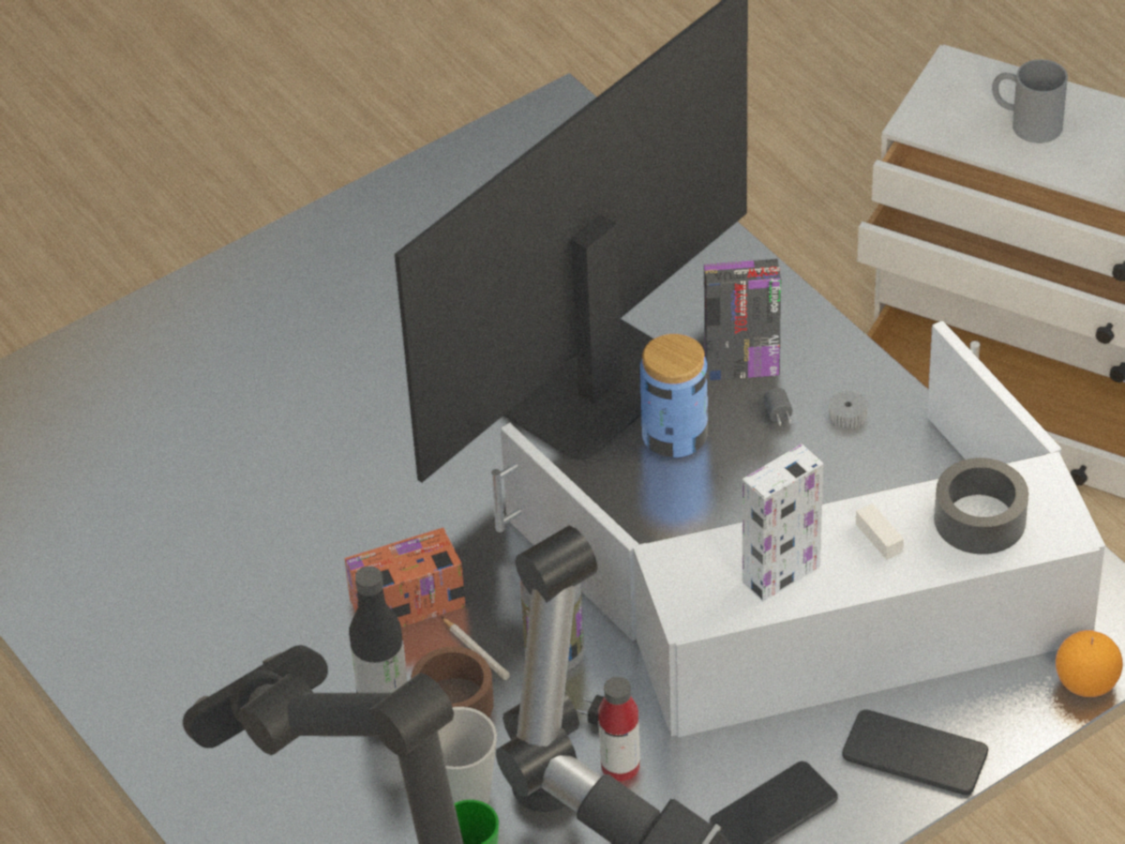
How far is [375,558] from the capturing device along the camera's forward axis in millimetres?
3952

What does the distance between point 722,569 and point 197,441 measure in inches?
30.13

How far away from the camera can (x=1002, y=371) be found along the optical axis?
5.098 meters

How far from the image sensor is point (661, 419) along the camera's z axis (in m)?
4.101

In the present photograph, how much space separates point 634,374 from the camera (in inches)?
166.91

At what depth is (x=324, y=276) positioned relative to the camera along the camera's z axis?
4.397 meters

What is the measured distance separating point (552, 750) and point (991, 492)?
681 mm

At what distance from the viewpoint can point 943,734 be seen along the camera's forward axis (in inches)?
150.86

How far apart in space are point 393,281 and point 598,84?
1.305 meters

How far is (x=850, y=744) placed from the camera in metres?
3.828

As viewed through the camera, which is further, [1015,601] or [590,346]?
[590,346]

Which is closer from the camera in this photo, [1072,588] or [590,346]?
[1072,588]

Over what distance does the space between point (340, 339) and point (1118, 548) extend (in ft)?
4.118

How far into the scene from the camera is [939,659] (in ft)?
12.718

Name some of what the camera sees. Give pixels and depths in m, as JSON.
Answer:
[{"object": "charger", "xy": [778, 405], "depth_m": 4.168}, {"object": "monitor", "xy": [576, 253], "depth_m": 4.034}]

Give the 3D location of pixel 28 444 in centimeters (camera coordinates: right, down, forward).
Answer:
(-67.0, 2.9, 420.9)

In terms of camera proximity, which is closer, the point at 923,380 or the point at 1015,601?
the point at 1015,601

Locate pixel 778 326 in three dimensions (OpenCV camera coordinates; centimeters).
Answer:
(26.9, -11.9, 417.9)
